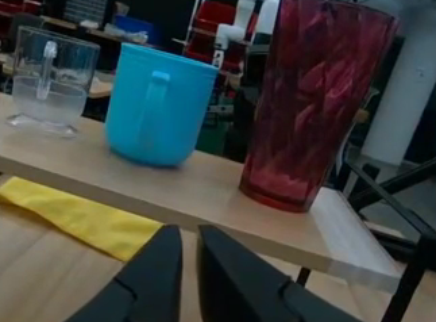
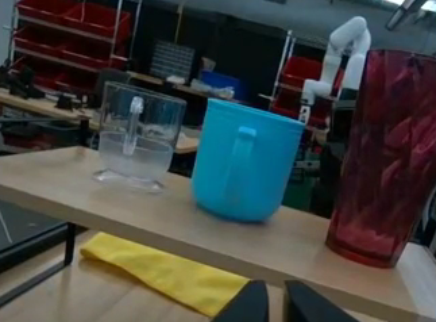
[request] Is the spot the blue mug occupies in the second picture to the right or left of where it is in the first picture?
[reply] Right
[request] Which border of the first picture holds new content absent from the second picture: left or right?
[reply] Right
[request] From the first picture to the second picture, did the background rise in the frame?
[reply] No
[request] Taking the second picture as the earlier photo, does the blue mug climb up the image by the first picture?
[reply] Yes
